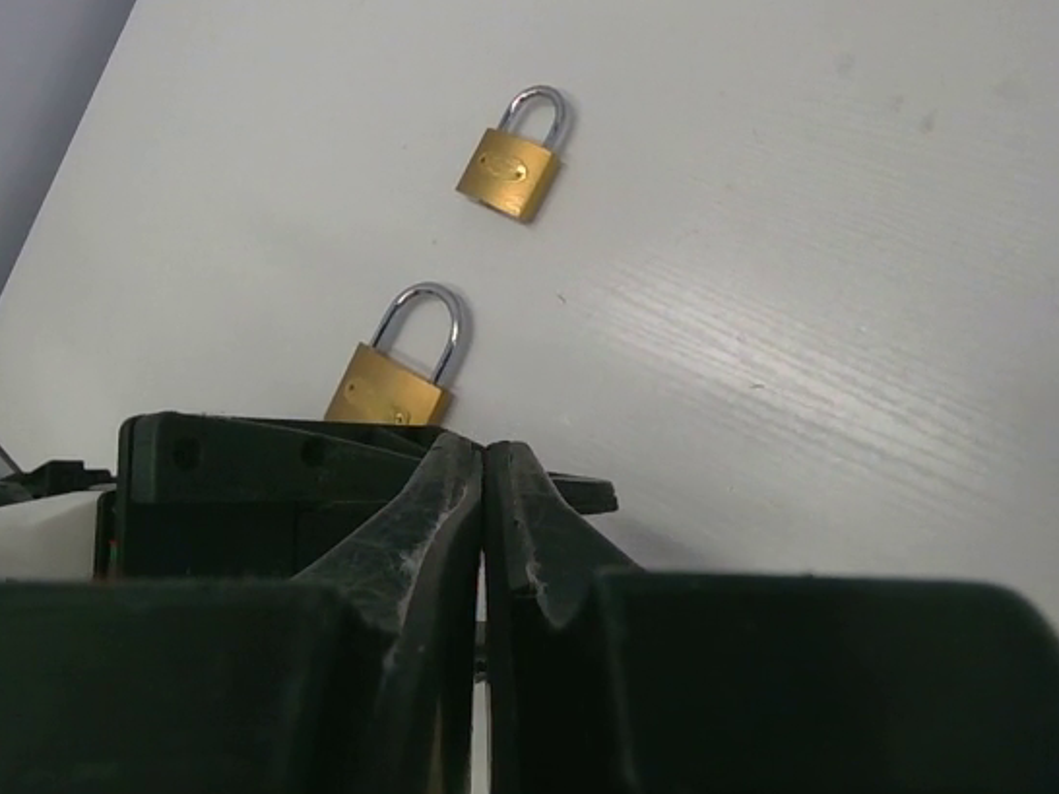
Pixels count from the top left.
The padlock at pixel 509,173 has a depth from the camera of 406 mm.
Tip to tip, the padlock at pixel 509,173 measures about 73 mm.
